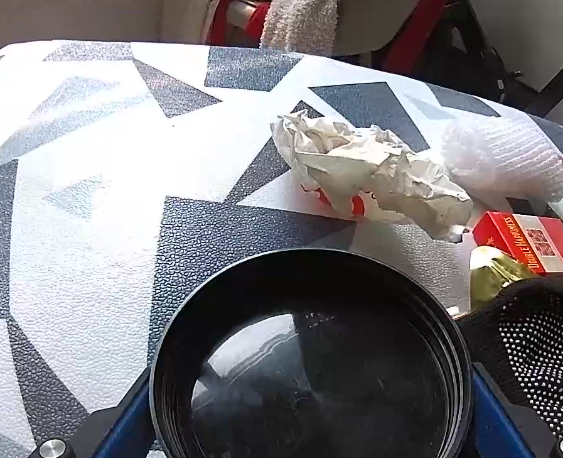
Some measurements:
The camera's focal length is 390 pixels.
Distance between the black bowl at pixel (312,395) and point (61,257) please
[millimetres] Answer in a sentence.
The Euclidean distance from the black bowl at pixel (312,395) to point (61,257) measures 155 mm.
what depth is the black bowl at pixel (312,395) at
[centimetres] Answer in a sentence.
The range from the camera to the black bowl at pixel (312,395) is 11.9 cm.
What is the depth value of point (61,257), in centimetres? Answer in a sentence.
The z-distance from the camera to point (61,257) is 18.8 cm.
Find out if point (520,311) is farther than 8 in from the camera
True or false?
False
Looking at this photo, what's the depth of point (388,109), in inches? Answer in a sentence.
The distance from the camera to point (388,109) is 14.5 in.
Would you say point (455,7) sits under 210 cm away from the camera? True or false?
True
